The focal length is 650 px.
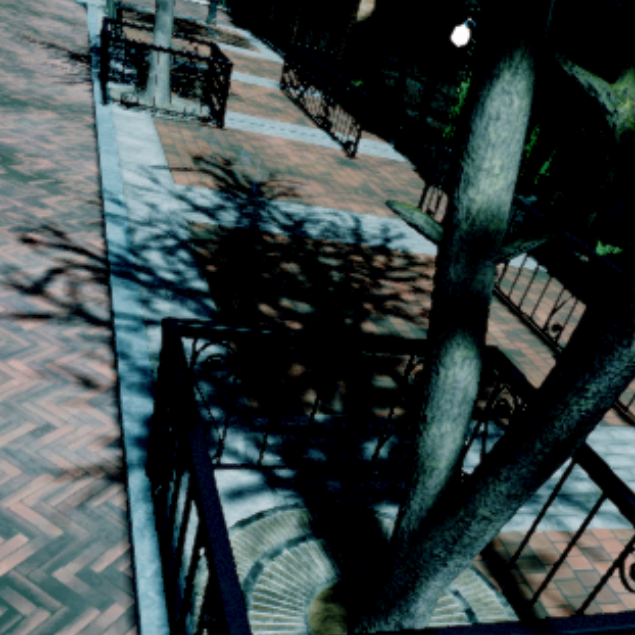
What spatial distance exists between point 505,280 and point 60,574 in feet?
23.0

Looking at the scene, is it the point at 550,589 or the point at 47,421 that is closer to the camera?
the point at 550,589

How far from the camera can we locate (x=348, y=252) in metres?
8.27

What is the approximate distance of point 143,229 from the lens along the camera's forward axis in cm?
720

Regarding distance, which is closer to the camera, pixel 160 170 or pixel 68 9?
pixel 160 170

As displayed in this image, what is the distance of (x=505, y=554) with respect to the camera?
3949mm

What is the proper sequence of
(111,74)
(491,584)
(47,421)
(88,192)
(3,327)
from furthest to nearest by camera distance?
(111,74), (88,192), (3,327), (47,421), (491,584)

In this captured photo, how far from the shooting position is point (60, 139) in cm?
979

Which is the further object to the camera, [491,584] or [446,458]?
[491,584]

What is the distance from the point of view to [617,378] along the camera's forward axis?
206cm

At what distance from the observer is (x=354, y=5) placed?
17.8m

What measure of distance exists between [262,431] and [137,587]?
1607 mm

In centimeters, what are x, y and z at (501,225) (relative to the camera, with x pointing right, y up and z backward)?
(65, 30, -243)

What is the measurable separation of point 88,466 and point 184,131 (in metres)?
8.52

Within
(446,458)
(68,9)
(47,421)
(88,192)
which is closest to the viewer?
(446,458)

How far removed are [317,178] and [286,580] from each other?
8463 millimetres

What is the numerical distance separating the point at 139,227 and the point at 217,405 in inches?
128

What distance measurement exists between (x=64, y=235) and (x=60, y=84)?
7.02 m

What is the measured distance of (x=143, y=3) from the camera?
28779 millimetres

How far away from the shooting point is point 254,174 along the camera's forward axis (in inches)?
404

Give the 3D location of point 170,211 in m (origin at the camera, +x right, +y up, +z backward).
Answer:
(-1.71, 1.15, -7.90)

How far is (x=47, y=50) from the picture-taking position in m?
15.3

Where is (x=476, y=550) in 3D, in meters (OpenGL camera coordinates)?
(0.65, -0.96, -2.57)
